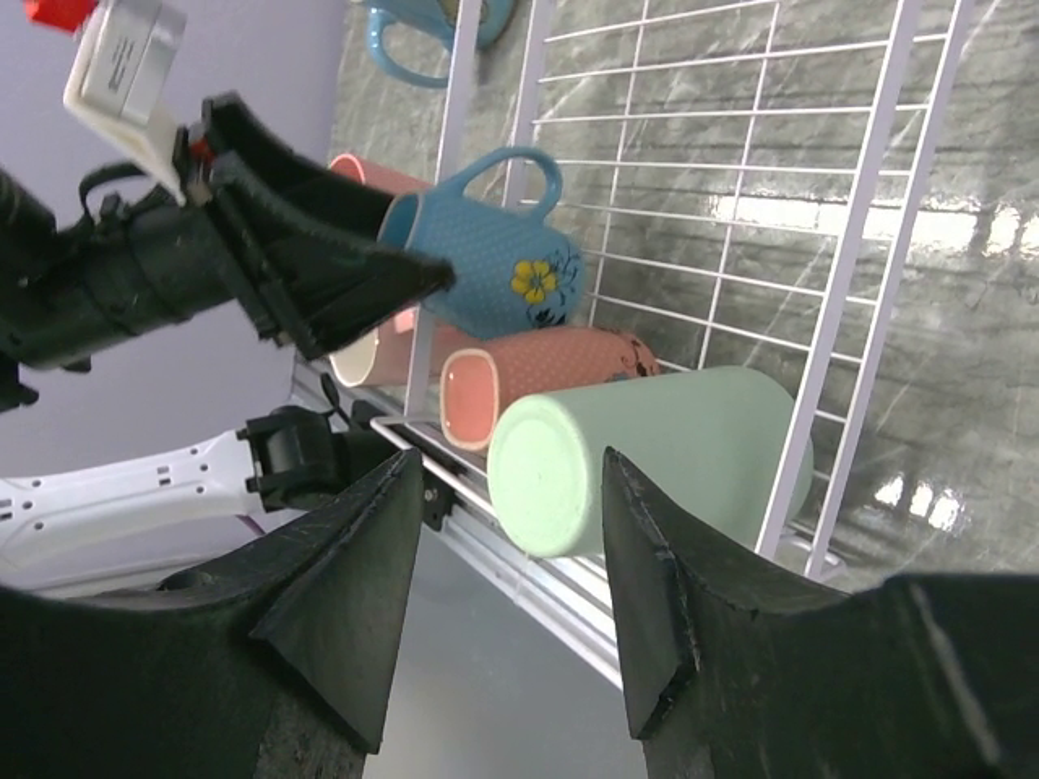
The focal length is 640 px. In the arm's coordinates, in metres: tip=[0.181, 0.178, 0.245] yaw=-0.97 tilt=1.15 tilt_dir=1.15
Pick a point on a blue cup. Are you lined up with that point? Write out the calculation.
Blue cup: at (517, 266)
Going straight down, the gripper lands at: (803, 439)
Error right in the picture ≈ -0.159 m
Error up in the picture ≈ 0.088 m
Picture right, in the arm's axes = (cos(yaw), sin(yaw)) = (cos(-0.97), sin(-0.97)) = (0.565, -0.825)
Picture up, in the arm's axes = (-sin(yaw), cos(yaw)) = (0.825, 0.565)
Move = error right * picture right + error up * picture up = -0.159 * (0.565, -0.825) + 0.088 * (0.825, 0.565) = (-0.017, 0.181) m
Goal = tip + move = (0.181, 0.178) + (-0.017, 0.181) = (0.164, 0.359) m
Distance to move = sqrt((-0.017)^2 + 0.181^2) = 0.182 m
Lined up (within 0.02 m)? 0.182 >= 0.02, so no
